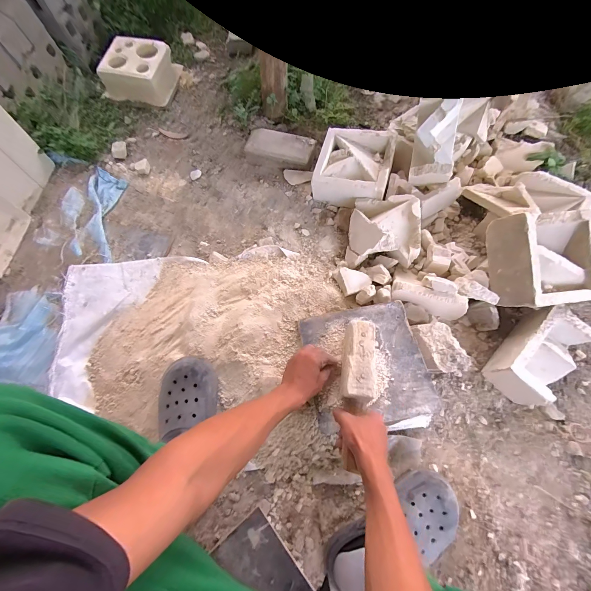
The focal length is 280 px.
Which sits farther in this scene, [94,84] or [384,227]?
[94,84]

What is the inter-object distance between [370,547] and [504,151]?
1056 mm

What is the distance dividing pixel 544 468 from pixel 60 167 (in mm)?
1523

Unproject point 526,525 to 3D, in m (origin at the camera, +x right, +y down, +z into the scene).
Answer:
(0.440, 0.439, 0.545)

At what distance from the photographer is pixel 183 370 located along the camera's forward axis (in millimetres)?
545

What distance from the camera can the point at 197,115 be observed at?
105.0cm

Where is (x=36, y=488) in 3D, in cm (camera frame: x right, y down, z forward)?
(-18.3, 13.7, 19.9)

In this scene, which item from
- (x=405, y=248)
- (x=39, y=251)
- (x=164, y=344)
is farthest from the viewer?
(x=39, y=251)

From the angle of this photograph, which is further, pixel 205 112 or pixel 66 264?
pixel 205 112

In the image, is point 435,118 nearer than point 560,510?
No

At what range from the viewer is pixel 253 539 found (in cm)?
45.3

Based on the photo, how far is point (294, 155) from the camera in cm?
85.2

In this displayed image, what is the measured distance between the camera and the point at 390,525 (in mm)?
336

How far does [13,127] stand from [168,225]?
523 millimetres

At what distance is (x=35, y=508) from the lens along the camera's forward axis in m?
0.18

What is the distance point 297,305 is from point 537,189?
712mm

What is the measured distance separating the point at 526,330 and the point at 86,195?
1.26 meters

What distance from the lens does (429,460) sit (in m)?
0.59

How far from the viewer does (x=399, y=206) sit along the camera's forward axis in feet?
2.39

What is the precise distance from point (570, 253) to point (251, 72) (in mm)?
1065

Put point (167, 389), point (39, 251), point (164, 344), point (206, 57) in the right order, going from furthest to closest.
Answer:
point (206, 57)
point (39, 251)
point (164, 344)
point (167, 389)

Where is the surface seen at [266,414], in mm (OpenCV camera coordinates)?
(-40, 164, 392)

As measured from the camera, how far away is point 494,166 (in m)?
0.83
